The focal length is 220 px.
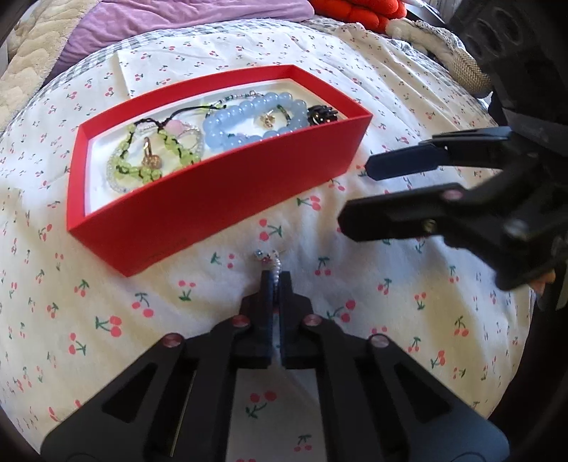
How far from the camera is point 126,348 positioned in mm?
83

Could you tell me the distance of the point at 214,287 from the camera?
111 mm

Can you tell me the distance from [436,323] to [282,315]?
0.376ft

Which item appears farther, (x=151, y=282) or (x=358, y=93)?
(x=358, y=93)

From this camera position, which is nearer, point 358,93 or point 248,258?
point 248,258

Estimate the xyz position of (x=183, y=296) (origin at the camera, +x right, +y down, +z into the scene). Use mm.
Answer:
(-49, 39, 106)

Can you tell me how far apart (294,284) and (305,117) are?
10.7 centimetres

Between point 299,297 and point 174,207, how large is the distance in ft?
0.227

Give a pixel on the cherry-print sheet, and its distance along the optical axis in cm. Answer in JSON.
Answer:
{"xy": [373, 313], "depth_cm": 11.3}

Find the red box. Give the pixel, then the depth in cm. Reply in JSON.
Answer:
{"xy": [199, 210], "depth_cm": 10.1}

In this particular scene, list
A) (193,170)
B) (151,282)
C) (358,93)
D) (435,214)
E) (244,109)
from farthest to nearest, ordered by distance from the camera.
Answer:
(358,93)
(244,109)
(151,282)
(193,170)
(435,214)

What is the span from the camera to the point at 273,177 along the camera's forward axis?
0.115 metres

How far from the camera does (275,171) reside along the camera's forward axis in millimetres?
112

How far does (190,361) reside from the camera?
62 mm

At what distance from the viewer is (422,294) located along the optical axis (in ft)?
0.392

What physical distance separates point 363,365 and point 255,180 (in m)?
0.096

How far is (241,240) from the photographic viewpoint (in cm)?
12.6

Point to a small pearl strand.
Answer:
(278, 266)

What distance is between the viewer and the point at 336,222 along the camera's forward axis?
0.455ft

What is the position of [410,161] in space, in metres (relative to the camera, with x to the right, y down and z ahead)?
(0.091, -0.043, 0.123)
